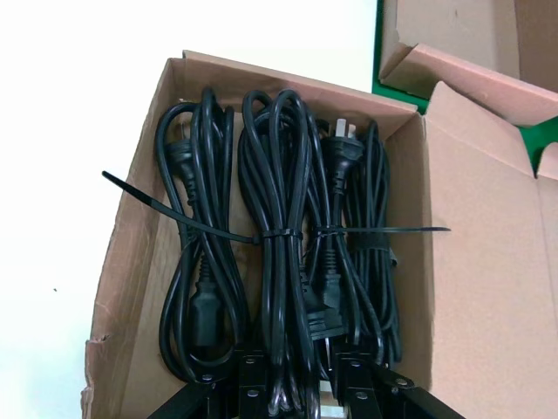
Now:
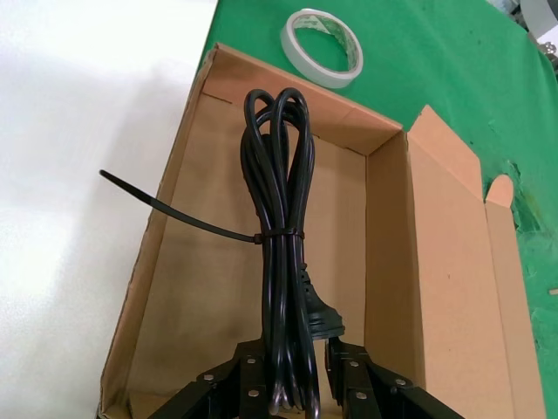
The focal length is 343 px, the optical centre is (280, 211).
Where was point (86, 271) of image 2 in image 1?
[350, 13]
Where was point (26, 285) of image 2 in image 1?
[324, 16]
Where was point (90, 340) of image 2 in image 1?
[360, 47]
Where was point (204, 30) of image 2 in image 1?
out of view
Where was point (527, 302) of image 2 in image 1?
out of view
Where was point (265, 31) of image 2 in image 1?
out of view
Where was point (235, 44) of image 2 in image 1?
out of view
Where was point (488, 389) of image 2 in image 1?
out of view
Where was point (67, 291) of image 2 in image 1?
[344, 22]
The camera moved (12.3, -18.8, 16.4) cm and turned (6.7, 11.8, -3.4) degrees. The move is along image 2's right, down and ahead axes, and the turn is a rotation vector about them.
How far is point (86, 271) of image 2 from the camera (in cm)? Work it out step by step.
Match in image 1: (350, 13)
Lens distortion: small
With the camera's turn undone = (350, 13) rotated by (-6.7, -11.8, 3.4) degrees = (286, 69)
Shift in y = 69 − 271 = -202 px
Pixels from centre = 69 − 211 = -142 px
Depth = (focal length × move down − pixels from centre × move ahead) / shift = (343 × (-18.8) − (-142) × 16.4) / (-202) = (-6448.4 − (-2328.8)) / (-202) = -4119.6 / (-202) = 20.4 cm
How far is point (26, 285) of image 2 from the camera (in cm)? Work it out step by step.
Match in image 1: (324, 16)
Lens distortion: small
With the camera's turn undone = (324, 16) rotated by (-6.7, -11.8, 3.4) degrees = (262, 68)
Shift in x = 262 − 26 = 236 px
Pixels from centre = 262 − 280 = -18 px
Depth = (focal length × move right − pixels from centre × move ahead) / shift = (343 × 12.3 − (-18) × 16.4) / 236 = (4218.9 − (-295.2)) / 236 = 4514.1 / 236 = 19.1 cm
